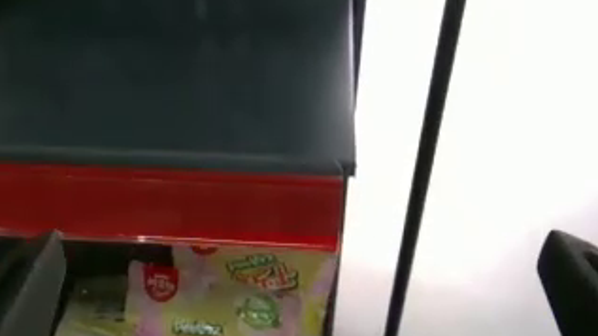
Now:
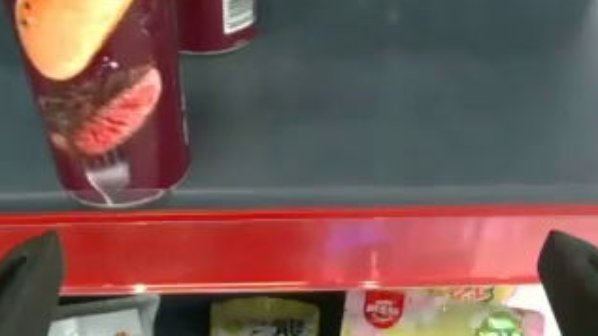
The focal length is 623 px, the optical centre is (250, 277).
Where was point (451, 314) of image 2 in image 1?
[218, 292]
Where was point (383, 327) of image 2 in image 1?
[161, 301]
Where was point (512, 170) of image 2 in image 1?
[88, 137]
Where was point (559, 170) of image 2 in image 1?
[127, 139]
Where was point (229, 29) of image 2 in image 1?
out of view
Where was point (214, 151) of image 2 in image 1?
out of view
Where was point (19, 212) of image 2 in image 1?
out of view
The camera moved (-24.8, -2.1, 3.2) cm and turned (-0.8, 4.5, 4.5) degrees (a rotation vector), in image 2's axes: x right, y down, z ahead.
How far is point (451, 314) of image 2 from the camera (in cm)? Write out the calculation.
Match in image 1: (218, 292)
Lens distortion: small
With the camera's turn undone = (218, 292) rotated by (0.8, -4.5, -4.5) degrees = (170, 288)
Parallax in x = 170 − 451 = -281 px
Pixels from centre = 170 − 250 = -80 px
Depth = (focal length × move right − pixels from centre × move ahead) ÷ parallax = (623 × (-24.8) − (-80) × 3.2) ÷ (-281) = (-15450.4 − (-256)) ÷ (-281) = -15194.4 ÷ (-281) = 54.1 cm
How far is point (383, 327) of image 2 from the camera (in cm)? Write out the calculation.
Match in image 1: (161, 301)
Lens distortion: small
With the camera's turn undone = (161, 301) rotated by (0.8, -4.5, -4.5) degrees = (112, 302)
Parallax in x = 112 − 383 = -271 px
Pixels from centre = 112 − 250 = -138 px
Depth = (focal length × move right − pixels from centre × move ahead) ÷ parallax = (623 × (-24.8) − (-138) × 3.2) ÷ (-271) = (-15450.4 − (-441.6)) ÷ (-271) = -15008.8 ÷ (-271) = 55.4 cm
